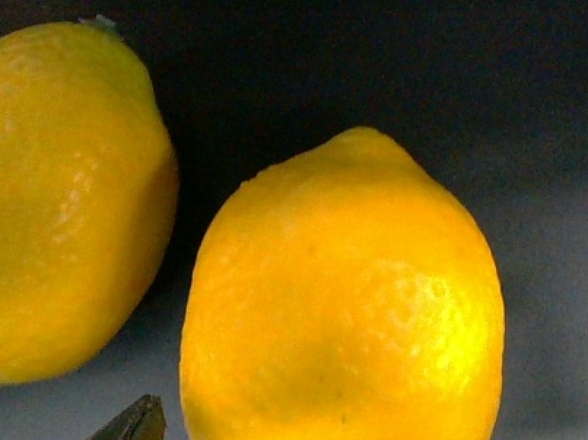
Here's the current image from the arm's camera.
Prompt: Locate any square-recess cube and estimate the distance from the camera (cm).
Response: not in the image

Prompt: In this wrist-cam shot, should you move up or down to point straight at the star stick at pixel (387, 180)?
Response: can't see any star stick

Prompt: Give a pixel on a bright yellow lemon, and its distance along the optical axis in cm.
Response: (342, 356), 9.1 centimeters

